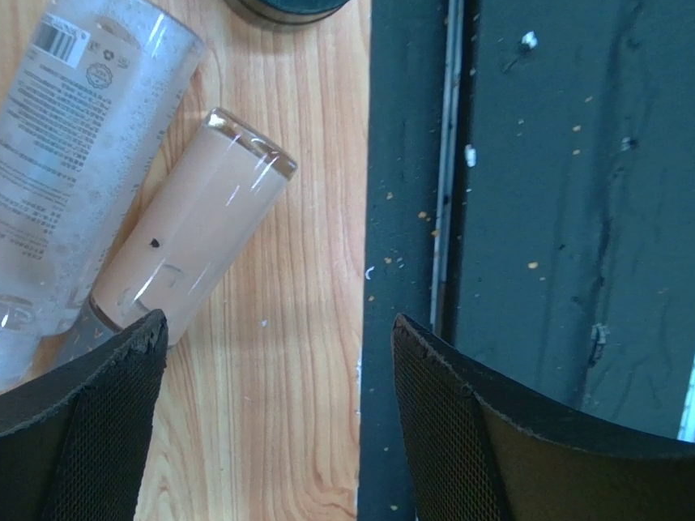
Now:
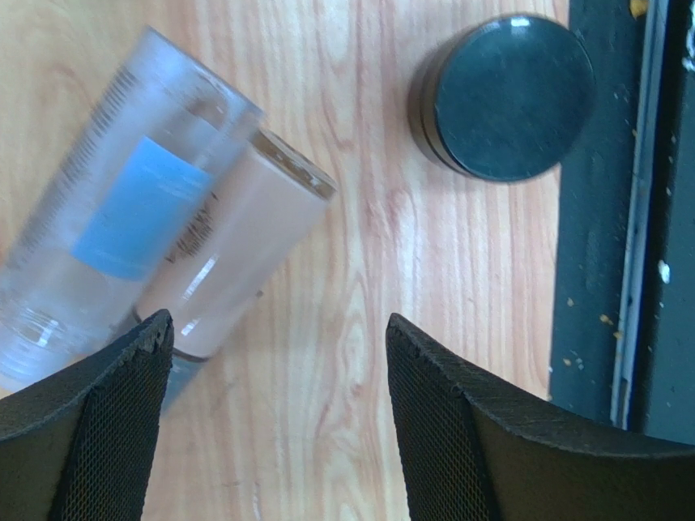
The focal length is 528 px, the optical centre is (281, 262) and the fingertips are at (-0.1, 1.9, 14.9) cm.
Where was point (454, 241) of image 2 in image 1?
[263, 109]
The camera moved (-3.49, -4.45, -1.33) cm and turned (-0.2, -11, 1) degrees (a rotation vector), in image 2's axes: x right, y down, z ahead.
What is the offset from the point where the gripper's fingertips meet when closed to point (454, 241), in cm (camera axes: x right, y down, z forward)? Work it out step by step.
Match in image 1: (263, 109)
Lens distortion: small
Without the rotation = (263, 109) rotated by (0.2, 11, -1) degrees = (362, 105)
Shift in y = 105 - 241 = -136 px
Pixels from centre = 105 - 262 = -157 px
Depth = (focal length × move down - pixels from centre × move ahead) / shift = (528 × (-4.45) - (-157) × (-1.33)) / (-136) = (-2349.6 - 208.81) / (-136) = -2558.41 / (-136) = 18.8 cm
Right of the camera = (x - centre x) × depth / focal length = (454 - 281) × 18.8 / 528 = 6.2 cm
Down from the camera = (y - centre y) × depth / focal length = (241 - 262) × 18.8 / 528 = -0.7 cm
From the fingertips = (right, down, depth) - fingertips = (6.2, -0.7, 18.8) - (-0.1, 1.9, 14.9) = (6.3, -2.6, 3.9) cm
Is that point where the fingertips would close? no
